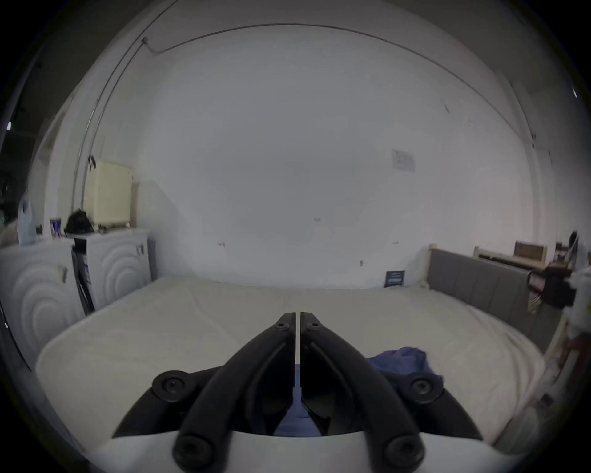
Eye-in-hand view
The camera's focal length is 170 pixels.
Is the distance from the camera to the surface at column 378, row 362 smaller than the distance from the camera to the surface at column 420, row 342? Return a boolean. true
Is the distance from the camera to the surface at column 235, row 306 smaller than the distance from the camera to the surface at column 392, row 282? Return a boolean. true
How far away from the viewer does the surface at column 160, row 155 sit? about 107.0 cm
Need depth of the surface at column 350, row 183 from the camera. about 113.2 cm
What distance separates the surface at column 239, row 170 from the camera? about 110.5 cm
